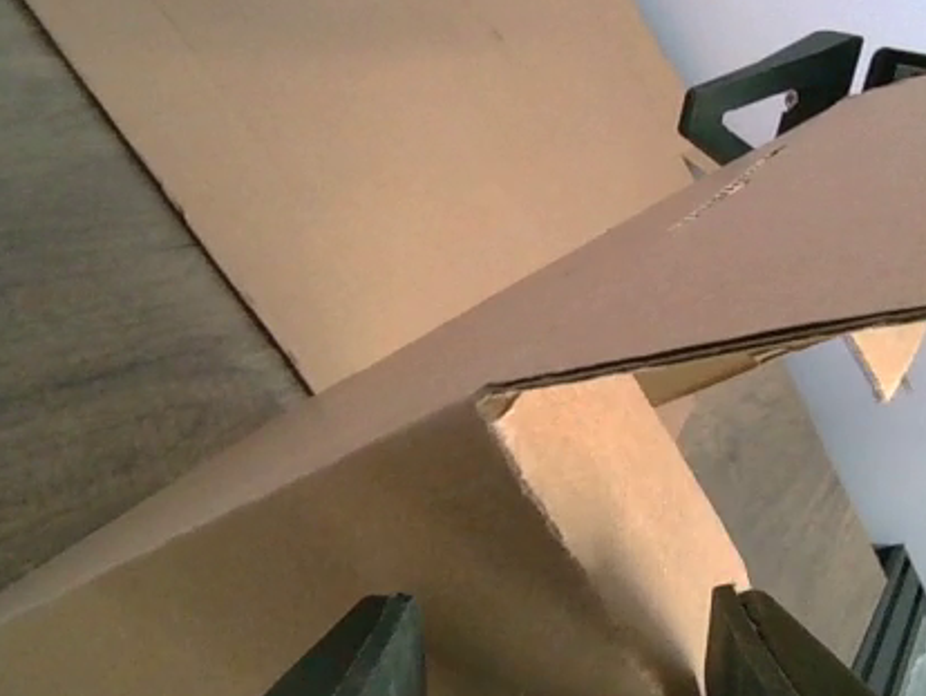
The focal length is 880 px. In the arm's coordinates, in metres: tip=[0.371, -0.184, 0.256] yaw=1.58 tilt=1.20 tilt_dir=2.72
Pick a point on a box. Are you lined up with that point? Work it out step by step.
Box: pixel (497, 475)
Spot straight below the gripper: (561, 645)
Gap right in the picture ~ -0.013 m
Gap up in the picture ~ 0.016 m
Picture right, in the arm's axes = (cos(yaw), sin(yaw)) = (cos(1.58), sin(1.58)) = (-0.009, 1.000)
Picture up, in the arm's axes = (-sin(yaw), cos(yaw)) = (-1.000, -0.009)
Move = gap right * picture right + gap up * picture up = -0.013 * (-0.009, 1.000) + 0.016 * (-1.000, -0.009) = (-0.016, -0.013) m
New position = tip + move = (0.371, -0.184) + (-0.016, -0.013) = (0.355, -0.197) m
Distance to move = sqrt((-0.016)**2 + (-0.013)**2) = 0.021 m
Lined up (within 0.02 m)? 0.021 >= 0.02, so no
